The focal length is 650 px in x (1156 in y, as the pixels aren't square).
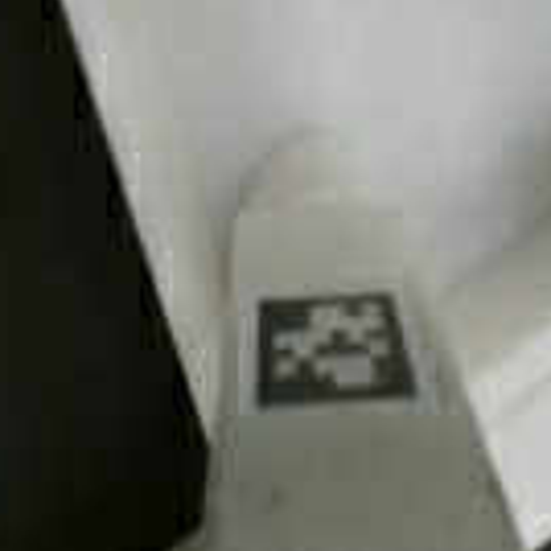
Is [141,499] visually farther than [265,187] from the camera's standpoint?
Yes

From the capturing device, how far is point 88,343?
0.154m

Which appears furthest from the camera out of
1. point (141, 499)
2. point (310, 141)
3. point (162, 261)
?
point (141, 499)

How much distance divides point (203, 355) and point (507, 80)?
0.254 ft

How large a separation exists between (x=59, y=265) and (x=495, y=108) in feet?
0.332

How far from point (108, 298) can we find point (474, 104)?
0.288ft

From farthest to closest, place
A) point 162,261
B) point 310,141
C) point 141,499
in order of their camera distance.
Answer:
point 141,499 → point 310,141 → point 162,261

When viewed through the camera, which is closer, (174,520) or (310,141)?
(310,141)

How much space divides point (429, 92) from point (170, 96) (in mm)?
58

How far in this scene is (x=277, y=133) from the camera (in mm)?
146

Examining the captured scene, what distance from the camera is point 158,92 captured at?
13.6 centimetres

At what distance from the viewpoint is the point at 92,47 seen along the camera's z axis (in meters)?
0.114

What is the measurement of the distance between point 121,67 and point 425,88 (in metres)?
0.068

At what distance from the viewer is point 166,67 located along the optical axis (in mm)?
142

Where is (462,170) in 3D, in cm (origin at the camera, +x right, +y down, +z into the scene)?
(4.4, -1.4, 15.0)

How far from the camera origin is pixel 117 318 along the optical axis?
0.503 ft

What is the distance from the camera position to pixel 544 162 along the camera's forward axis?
0.493 feet

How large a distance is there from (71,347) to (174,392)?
24mm

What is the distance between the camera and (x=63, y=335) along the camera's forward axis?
0.153 meters

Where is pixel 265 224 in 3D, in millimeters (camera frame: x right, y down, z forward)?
(-2, -5, 103)

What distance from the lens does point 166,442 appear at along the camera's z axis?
0.526 feet

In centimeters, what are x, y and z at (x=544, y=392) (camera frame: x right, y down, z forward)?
(5.6, 1.4, 13.2)
